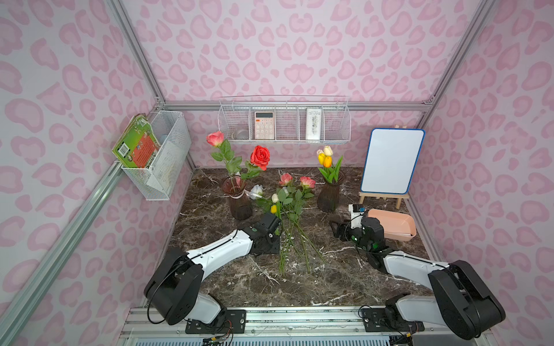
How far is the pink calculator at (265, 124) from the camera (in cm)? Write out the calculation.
Opposite edges: (265, 110), (265, 139)
Real size ≈ 13.0 cm
Size in pixels = 139 - 110 = 29 px
Focal length ≈ 220 px
Depth = focal length · real size / size in pixels = 220 · 13.0 / 29 = 98.6 cm
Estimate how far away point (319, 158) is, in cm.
84.0
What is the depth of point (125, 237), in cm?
76.9
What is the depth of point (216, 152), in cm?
85.8
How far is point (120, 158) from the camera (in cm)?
66.3
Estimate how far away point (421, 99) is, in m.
0.971
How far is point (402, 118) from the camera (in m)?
1.049
